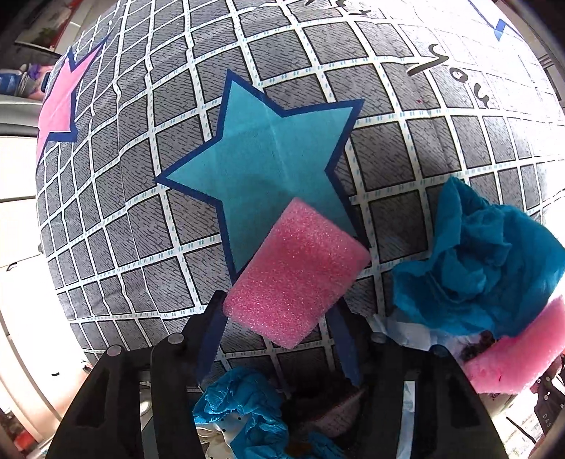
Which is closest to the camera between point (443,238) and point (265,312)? point (443,238)
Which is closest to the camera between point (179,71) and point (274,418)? point (274,418)
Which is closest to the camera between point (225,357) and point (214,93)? point (214,93)
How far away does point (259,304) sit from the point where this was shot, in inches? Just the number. 3.9
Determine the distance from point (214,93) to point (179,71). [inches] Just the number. 1.6
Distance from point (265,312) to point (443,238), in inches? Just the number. 3.5
